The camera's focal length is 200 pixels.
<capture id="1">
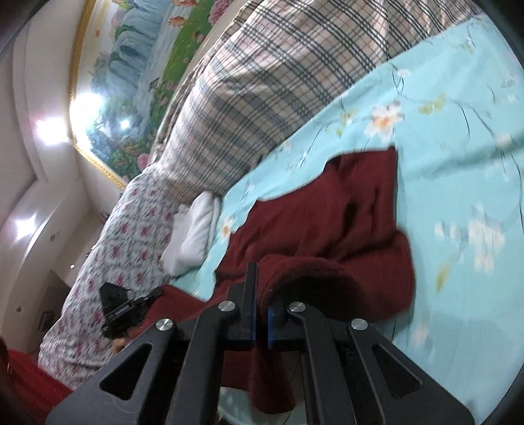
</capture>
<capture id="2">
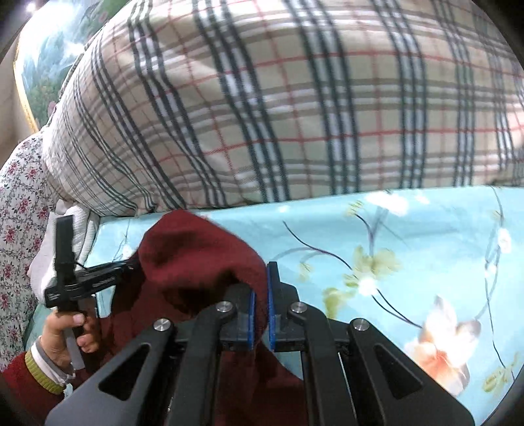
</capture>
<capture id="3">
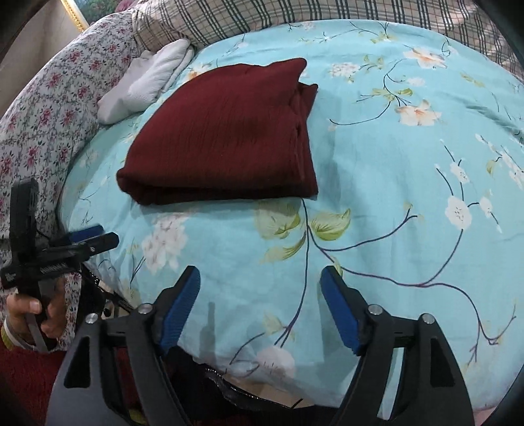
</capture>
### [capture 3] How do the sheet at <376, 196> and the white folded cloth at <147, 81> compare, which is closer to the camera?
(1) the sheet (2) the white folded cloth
(1) the sheet

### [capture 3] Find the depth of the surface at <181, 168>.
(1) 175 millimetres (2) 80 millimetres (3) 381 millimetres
(1) 175 millimetres

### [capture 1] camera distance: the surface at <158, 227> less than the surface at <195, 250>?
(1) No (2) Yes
(1) No

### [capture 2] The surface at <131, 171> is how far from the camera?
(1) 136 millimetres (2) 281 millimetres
(2) 281 millimetres

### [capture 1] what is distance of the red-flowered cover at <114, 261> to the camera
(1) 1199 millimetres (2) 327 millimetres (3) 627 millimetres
(3) 627 millimetres

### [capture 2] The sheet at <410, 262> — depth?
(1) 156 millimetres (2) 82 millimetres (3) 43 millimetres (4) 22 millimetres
(1) 156 millimetres

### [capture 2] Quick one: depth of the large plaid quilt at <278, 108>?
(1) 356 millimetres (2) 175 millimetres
(2) 175 millimetres

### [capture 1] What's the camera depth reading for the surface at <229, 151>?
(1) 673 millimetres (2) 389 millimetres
(1) 673 millimetres

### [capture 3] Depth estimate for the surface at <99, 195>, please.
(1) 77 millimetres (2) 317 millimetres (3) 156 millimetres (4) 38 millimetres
(2) 317 millimetres

